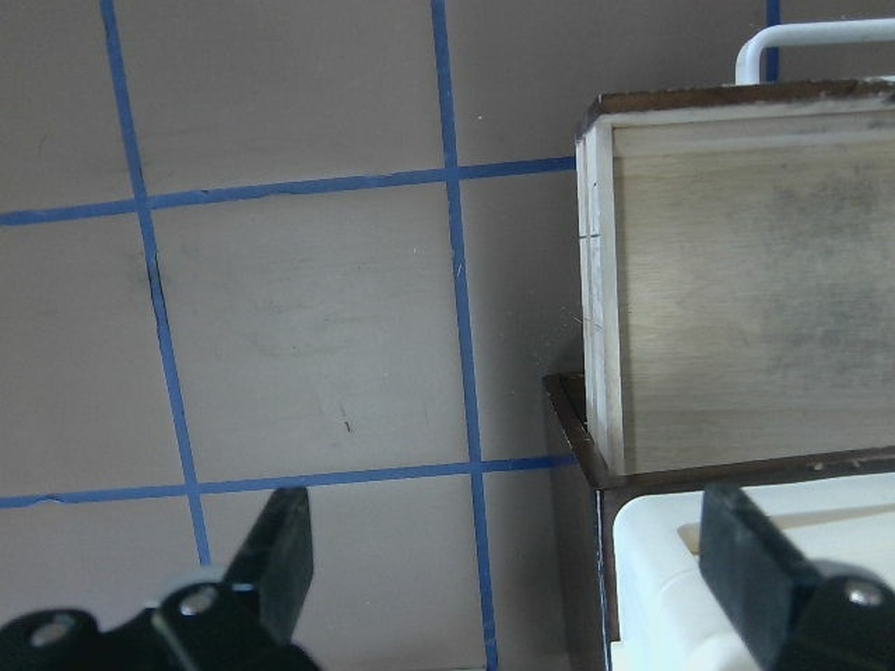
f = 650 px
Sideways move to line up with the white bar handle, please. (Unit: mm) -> right by 141
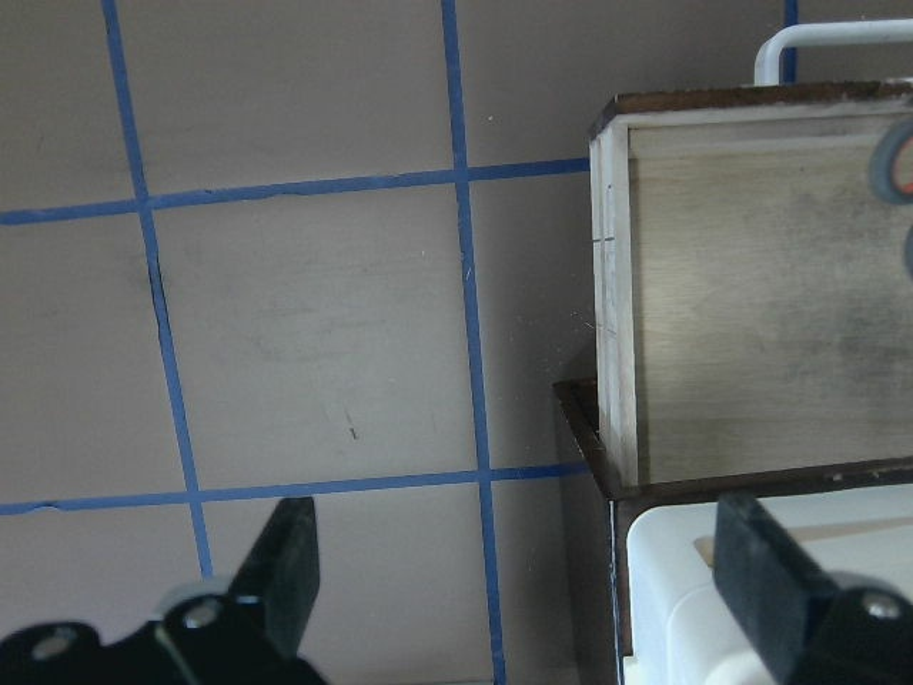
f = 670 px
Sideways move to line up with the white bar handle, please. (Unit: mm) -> right by 195
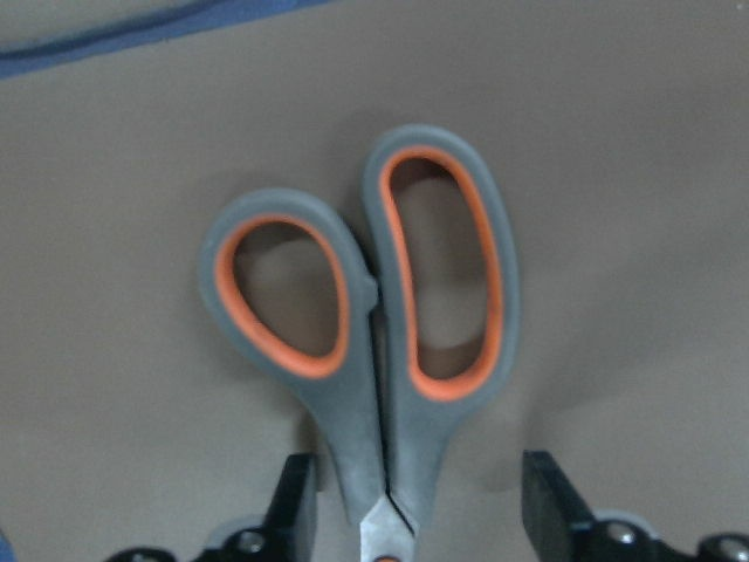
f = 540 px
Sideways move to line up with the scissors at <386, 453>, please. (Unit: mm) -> left by 9
